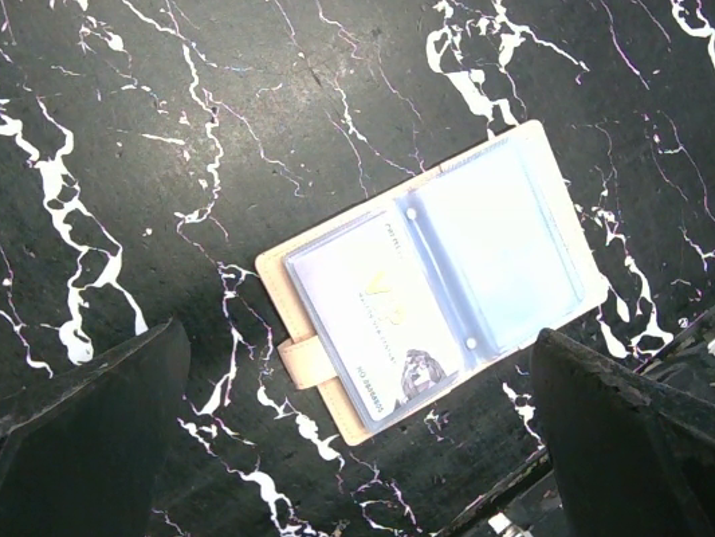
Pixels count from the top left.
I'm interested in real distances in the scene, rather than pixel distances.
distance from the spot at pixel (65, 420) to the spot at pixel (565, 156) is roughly 27.6 cm
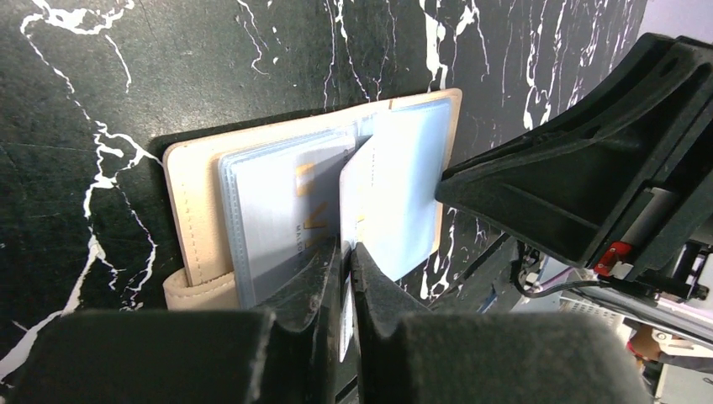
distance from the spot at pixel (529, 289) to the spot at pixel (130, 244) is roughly 45.7 cm
